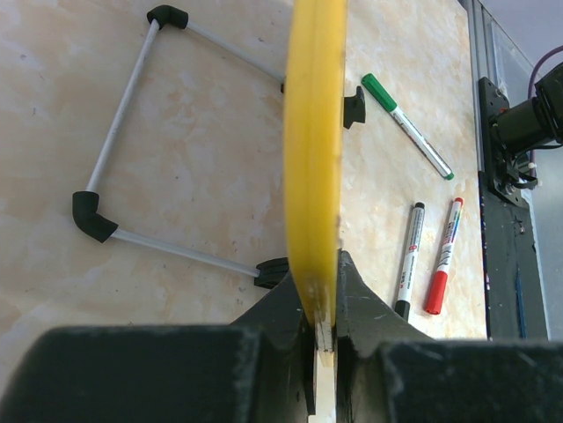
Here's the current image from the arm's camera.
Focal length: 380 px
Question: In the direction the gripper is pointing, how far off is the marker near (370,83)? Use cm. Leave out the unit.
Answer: 24.3

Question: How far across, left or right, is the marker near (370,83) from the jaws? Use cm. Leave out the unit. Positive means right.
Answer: +4.4

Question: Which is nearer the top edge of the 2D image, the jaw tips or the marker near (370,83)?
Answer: the marker near (370,83)

